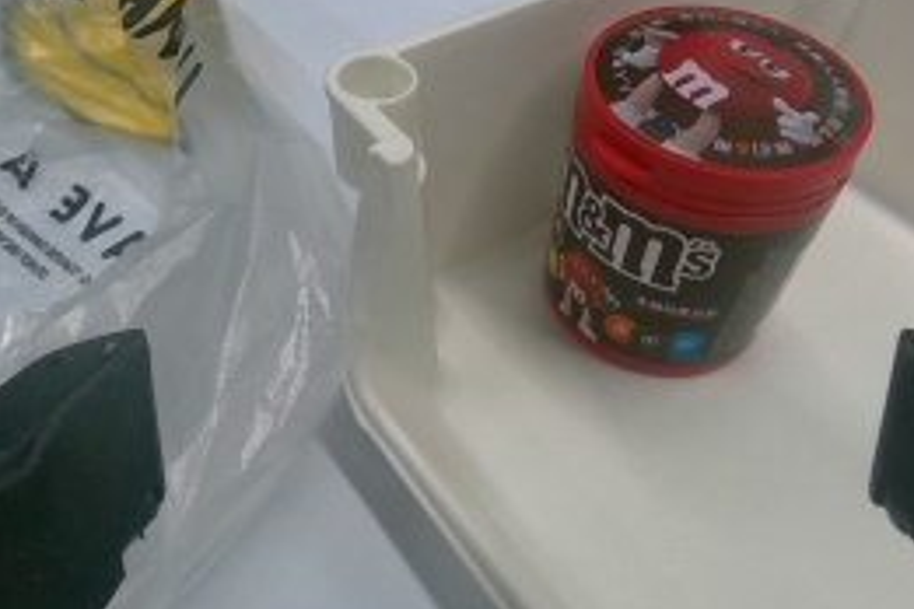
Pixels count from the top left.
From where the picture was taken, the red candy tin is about 161mm away.
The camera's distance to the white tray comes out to 171mm.
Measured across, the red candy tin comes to 57mm.
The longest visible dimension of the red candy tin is 93mm.
